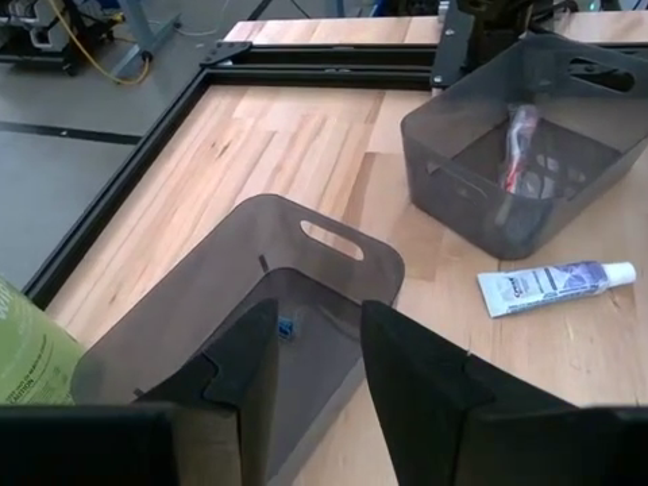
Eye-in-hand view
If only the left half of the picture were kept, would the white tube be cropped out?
yes
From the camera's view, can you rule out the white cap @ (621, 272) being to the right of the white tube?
no
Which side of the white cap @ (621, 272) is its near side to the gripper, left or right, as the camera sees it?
left
